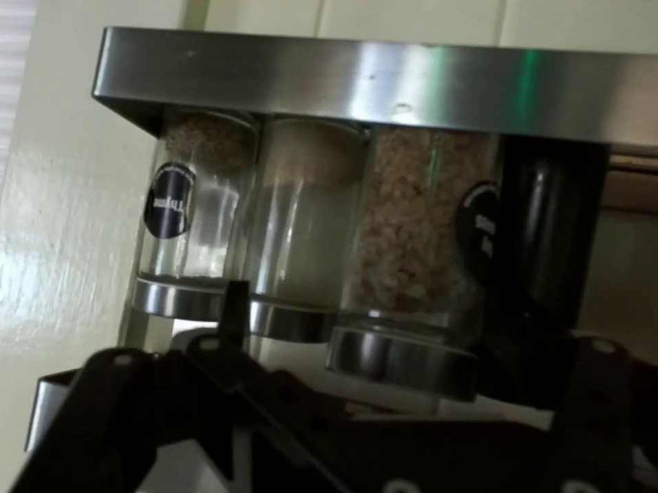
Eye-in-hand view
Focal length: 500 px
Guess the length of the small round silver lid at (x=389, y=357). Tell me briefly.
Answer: around 1.7 inches
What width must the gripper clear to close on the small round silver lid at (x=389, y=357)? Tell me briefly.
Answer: 0.6 inches
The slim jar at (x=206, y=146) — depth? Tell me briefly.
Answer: Approximately 8.4 inches.
